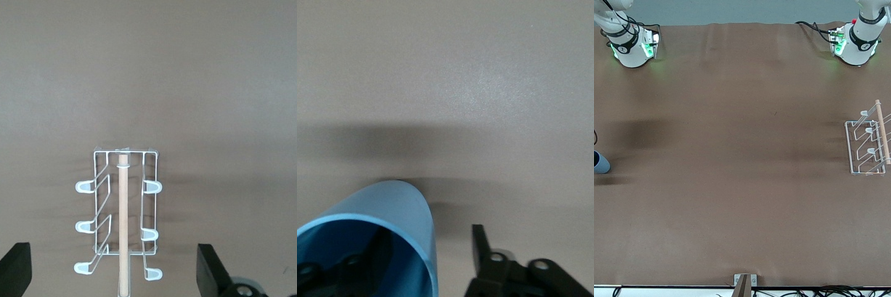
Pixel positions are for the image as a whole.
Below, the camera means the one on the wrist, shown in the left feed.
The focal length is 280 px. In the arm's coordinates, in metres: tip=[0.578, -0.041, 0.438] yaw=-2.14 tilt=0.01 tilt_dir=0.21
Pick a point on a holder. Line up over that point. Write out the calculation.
Holder: pixel (122, 223)
Spot straight below the gripper: (126, 181)
Error right in the picture ~ -0.007 m
Error up in the picture ~ -0.066 m
Picture right, in the arm's axes = (cos(yaw), sin(yaw)) = (cos(-2.14), sin(-2.14)) = (-0.539, -0.842)
Picture up, in the arm's axes = (-sin(yaw), cos(yaw)) = (0.842, -0.539)
Move = error right * picture right + error up * picture up = -0.007 * (-0.539, -0.842) + (-0.066) * (0.842, -0.539) = (-0.052, 0.041) m
Goal = tip + move = (0.578, -0.041) + (-0.052, 0.041) = (0.526, 0.000) m
Length of the move = sqrt((-0.052)**2 + 0.041**2) = 0.066 m
Lined up before the move (within 0.02 m)? 0.066 >= 0.02, so no
